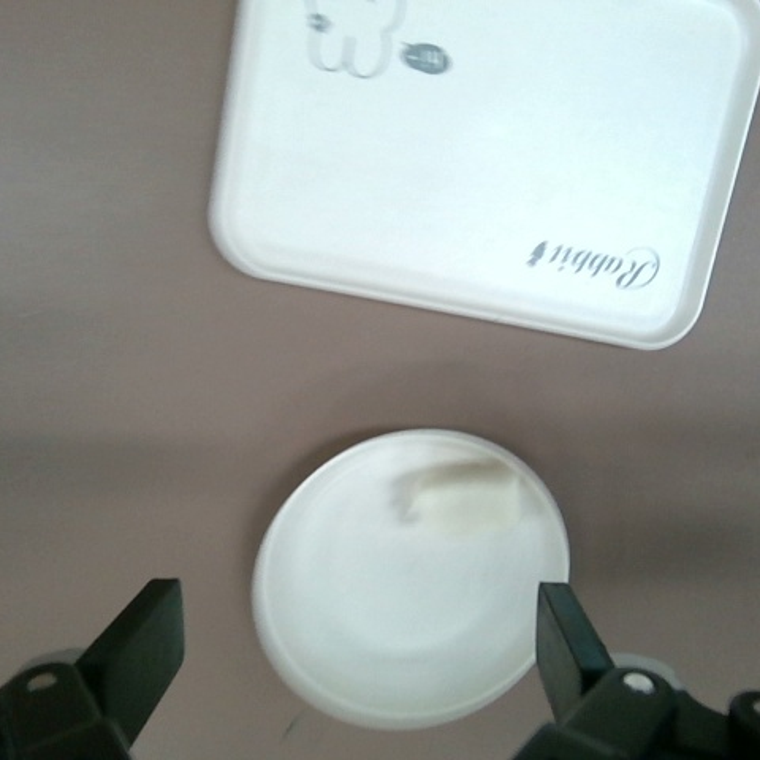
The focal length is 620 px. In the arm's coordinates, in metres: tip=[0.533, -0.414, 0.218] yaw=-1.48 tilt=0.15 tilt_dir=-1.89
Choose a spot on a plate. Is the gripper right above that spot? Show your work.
Plate: at (393, 619)
Where the gripper would land: (332, 435)
Gap right in the image ≈ 0.036 m
Gap up in the image ≈ -0.129 m
Image right, in the arm's axes = (cos(yaw), sin(yaw)) = (cos(-1.48), sin(-1.48)) = (0.091, -0.996)
Image up, in the arm's axes = (-sin(yaw), cos(yaw)) = (0.996, 0.091)
Move = gap right × image right + gap up × image up = 0.036 × (0.091, -0.996) + (-0.129) × (0.996, 0.091) = (-0.125, -0.048) m
Target = tip + move = (0.533, -0.414) + (-0.125, -0.048) = (0.408, -0.462) m
Distance to move = √((-0.125)² + (-0.048)²) = 0.134 m
Lined up (within 0.02 m)? 0.134 ≥ 0.02, so no
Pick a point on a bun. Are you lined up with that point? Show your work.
Bun: at (463, 499)
Where the gripper would land: (332, 435)
Gap right in the image ≈ 0.082 m
Gap up in the image ≈ -0.046 m
Image right, in the arm's axes = (cos(yaw), sin(yaw)) = (cos(-1.48), sin(-1.48)) = (0.091, -0.996)
Image up, in the arm's axes = (-sin(yaw), cos(yaw)) = (0.996, 0.091)
Move = gap right × image right + gap up × image up = 0.082 × (0.091, -0.996) + (-0.046) × (0.996, 0.091) = (-0.038, -0.086) m
Target = tip + move = (0.533, -0.414) + (-0.038, -0.086) = (0.495, -0.500) m
Distance to move = √((-0.038)² + (-0.086)²) = 0.094 m
Lined up (within 0.02 m)? 0.094 ≥ 0.02, so no
